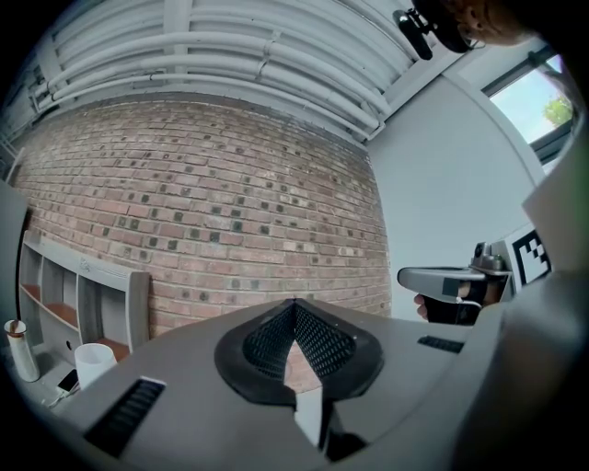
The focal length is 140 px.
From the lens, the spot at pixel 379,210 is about 1.01 m away.
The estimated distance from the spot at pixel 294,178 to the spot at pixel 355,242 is 0.52 m.
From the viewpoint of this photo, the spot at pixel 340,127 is 1.13 m away.
